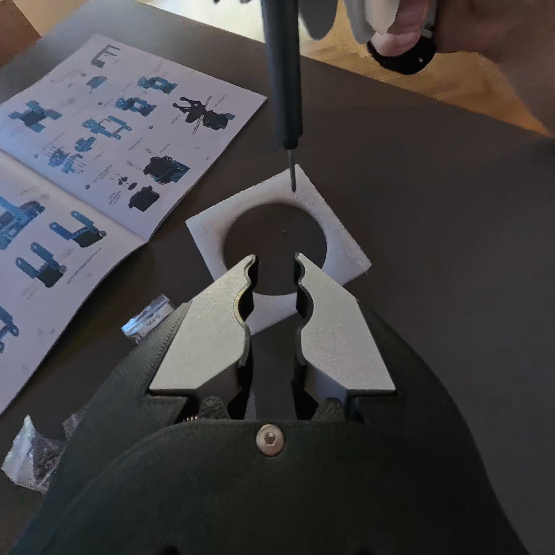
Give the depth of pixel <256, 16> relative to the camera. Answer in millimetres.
2056 millimetres
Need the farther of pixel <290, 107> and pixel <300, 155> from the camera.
pixel <300, 155>
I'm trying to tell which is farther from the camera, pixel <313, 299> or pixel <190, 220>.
pixel <190, 220>
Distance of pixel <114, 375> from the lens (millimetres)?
69 millimetres
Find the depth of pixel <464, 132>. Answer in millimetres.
231 millimetres
